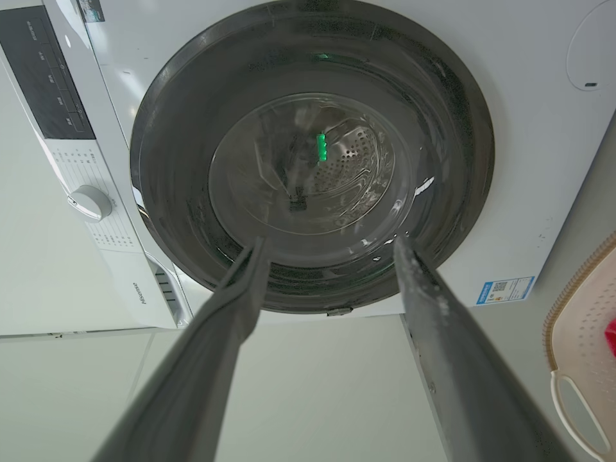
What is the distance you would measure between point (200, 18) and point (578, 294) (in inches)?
22.91

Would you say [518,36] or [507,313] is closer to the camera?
[518,36]

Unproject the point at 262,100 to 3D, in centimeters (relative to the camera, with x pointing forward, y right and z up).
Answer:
(37.3, -5.4, 15.4)

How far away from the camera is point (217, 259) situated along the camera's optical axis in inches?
20.36

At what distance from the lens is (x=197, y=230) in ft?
1.58

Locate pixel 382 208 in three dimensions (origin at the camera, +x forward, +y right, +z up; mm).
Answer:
(535, 126, 40)

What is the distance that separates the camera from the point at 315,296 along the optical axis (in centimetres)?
57.3

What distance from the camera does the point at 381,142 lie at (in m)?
0.45

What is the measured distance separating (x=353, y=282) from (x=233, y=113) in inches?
13.52

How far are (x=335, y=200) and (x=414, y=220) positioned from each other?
0.13 m

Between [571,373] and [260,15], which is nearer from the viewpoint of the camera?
[260,15]

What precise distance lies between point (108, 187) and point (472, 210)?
0.55m

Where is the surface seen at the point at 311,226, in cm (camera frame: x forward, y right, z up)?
(55.9, 0.6, 0.8)

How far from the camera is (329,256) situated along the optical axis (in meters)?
0.58

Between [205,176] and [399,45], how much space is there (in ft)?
0.95

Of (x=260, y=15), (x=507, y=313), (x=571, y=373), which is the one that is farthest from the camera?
(x=507, y=313)

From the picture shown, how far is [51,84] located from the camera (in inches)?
16.32

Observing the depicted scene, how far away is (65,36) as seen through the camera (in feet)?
1.26

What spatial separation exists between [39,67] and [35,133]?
0.10 m

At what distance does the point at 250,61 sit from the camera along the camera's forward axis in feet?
1.10

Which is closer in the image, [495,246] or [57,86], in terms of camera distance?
[57,86]

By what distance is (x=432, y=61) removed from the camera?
348mm

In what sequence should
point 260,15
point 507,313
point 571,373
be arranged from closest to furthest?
point 260,15 → point 571,373 → point 507,313
